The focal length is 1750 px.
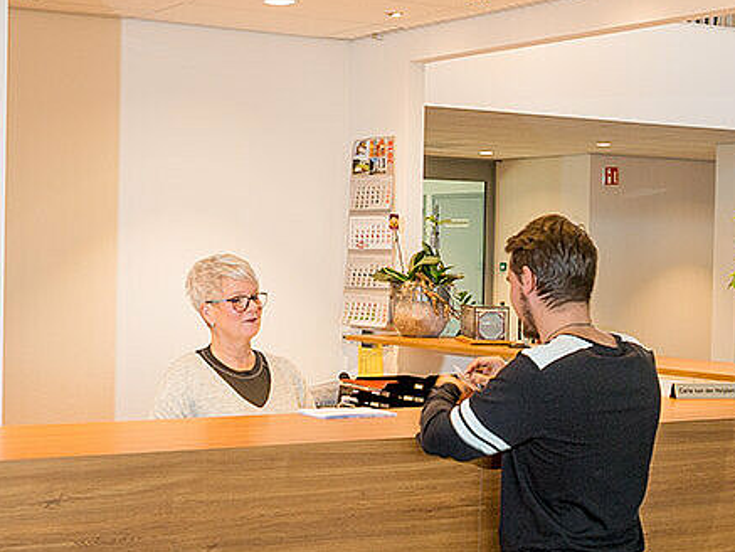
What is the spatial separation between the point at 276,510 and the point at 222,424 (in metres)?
0.36

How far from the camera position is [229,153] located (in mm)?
7366

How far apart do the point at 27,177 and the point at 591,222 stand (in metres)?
6.40

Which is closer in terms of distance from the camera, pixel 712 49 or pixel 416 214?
pixel 416 214

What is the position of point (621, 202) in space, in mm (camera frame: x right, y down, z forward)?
(1793, -527, 12846)

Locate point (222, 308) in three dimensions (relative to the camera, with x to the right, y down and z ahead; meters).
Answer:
(-0.37, 0.08, 4.37)

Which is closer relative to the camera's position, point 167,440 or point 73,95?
point 167,440

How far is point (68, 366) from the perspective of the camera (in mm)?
7099

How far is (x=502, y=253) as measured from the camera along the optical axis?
13189 mm

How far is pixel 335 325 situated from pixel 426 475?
4.33 metres

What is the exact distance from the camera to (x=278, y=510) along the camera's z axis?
319cm

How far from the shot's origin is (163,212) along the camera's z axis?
7.23 metres

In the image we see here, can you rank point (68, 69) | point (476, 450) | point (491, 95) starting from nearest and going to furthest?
1. point (476, 450)
2. point (68, 69)
3. point (491, 95)

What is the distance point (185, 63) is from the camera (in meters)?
7.21

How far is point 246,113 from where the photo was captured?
24.3 ft

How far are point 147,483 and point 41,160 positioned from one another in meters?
4.14

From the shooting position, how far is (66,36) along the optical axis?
273 inches

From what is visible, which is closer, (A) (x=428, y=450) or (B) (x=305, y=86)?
(A) (x=428, y=450)

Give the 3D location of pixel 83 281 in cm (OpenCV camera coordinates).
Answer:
(-118, 2, 711)

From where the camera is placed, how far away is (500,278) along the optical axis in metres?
13.0

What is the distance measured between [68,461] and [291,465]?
1.50ft

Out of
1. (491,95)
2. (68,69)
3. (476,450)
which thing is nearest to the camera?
(476,450)

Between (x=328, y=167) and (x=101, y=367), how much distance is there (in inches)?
53.2
